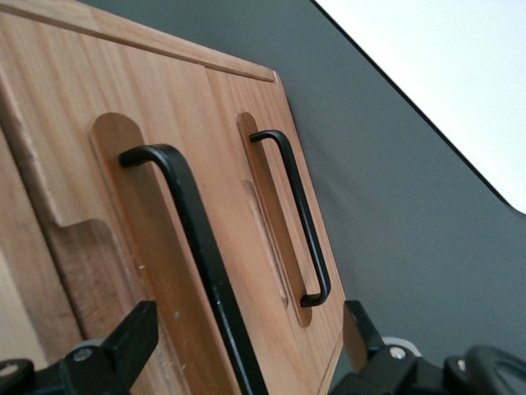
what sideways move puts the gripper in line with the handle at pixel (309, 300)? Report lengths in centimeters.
4.7 cm right.
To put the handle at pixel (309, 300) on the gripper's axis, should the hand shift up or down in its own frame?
Down.
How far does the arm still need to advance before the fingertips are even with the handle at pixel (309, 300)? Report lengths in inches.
4.8 in.
